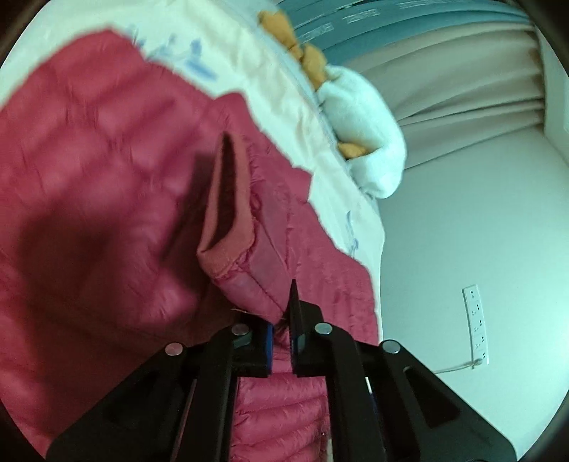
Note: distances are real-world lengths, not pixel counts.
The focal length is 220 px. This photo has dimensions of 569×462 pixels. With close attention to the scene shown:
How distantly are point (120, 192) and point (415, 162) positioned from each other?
165.2 centimetres

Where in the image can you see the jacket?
(89, 178)

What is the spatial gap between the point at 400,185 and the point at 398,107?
0.548 m

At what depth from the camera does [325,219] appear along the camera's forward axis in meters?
0.461

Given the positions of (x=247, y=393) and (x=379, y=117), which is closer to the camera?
(x=247, y=393)

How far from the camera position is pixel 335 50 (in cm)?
80.3

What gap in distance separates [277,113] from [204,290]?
39.8 cm

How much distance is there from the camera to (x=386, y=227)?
1267mm

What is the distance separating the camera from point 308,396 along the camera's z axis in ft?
0.621

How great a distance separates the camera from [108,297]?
79mm

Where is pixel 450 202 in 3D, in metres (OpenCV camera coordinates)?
(1.038, -0.175, 1.050)

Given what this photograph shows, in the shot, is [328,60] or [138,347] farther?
[328,60]

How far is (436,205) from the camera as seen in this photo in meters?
1.107

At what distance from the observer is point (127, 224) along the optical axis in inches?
3.91

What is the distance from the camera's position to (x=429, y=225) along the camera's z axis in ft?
3.568

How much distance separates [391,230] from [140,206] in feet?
4.460

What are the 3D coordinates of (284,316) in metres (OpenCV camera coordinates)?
(0.001, 0.037, 0.090)

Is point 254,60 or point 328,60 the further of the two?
point 328,60

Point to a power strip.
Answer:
(477,325)
